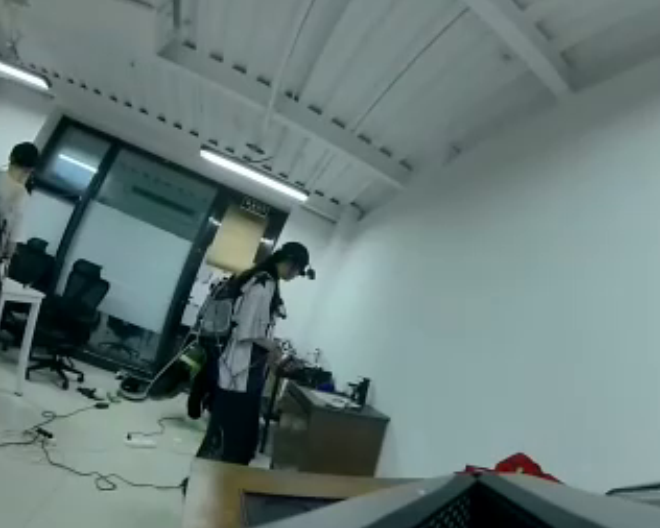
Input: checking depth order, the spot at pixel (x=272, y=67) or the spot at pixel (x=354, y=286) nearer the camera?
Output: The spot at pixel (x=272, y=67).
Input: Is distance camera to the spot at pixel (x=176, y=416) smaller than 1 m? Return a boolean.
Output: False
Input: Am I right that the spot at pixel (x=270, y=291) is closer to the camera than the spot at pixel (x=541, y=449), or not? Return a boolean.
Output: False
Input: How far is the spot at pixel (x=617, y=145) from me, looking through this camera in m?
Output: Approx. 1.00 m.
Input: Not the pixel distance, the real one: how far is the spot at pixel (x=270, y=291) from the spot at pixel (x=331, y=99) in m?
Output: Approx. 1.72 m.
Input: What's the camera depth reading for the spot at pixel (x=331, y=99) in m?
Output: Approx. 2.68 m.
